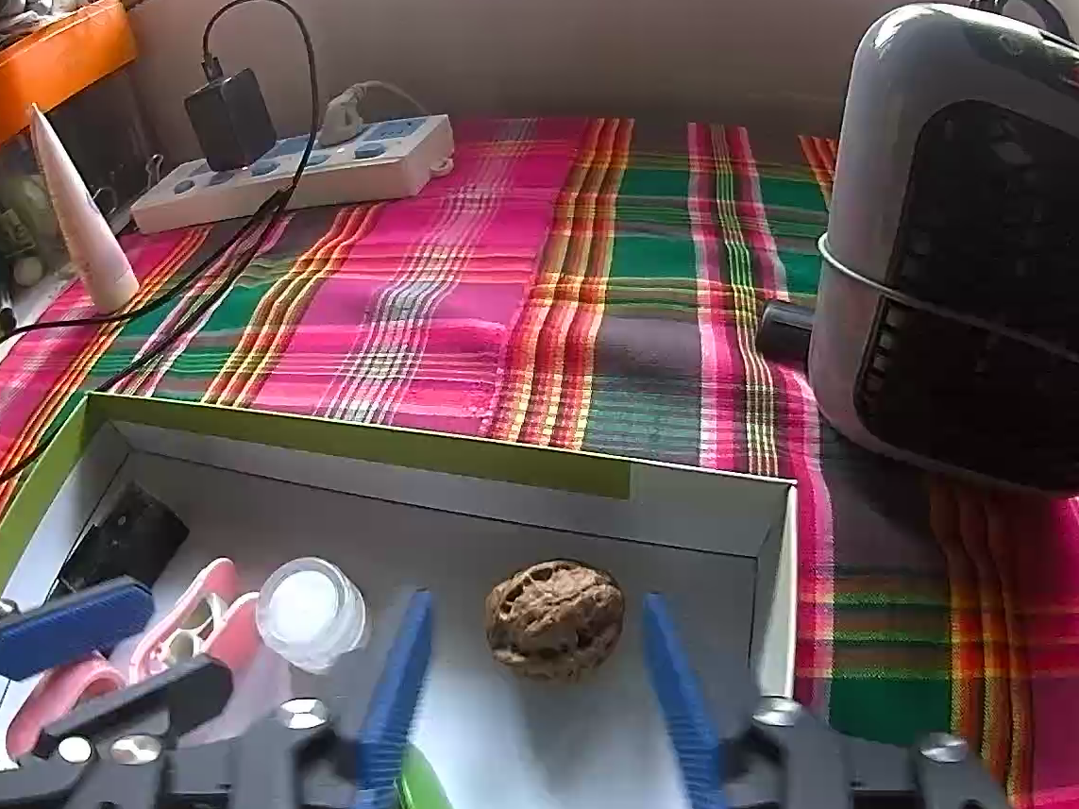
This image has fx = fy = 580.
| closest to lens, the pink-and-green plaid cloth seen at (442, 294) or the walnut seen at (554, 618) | the walnut |
